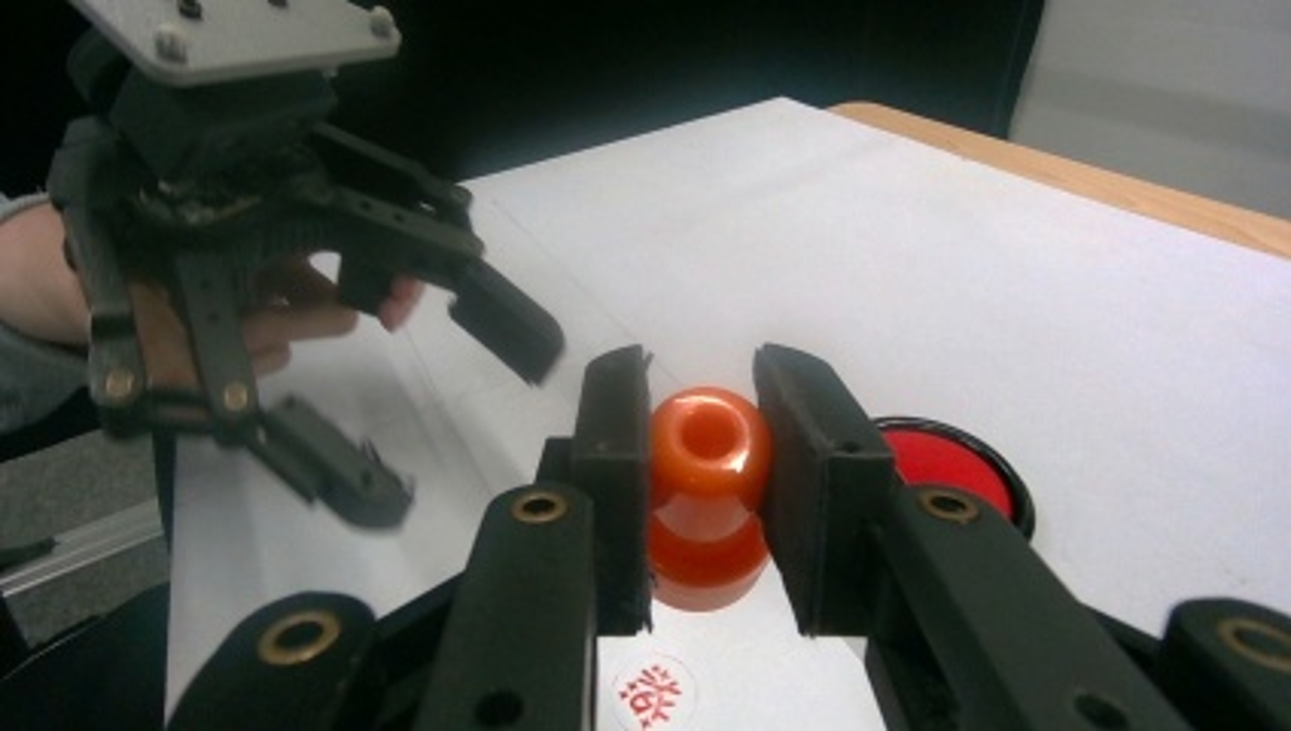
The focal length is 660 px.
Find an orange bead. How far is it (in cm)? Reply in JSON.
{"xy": [710, 434], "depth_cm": 9.3}
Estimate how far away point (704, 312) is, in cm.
33.3
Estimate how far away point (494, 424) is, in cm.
27.8
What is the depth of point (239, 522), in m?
0.244
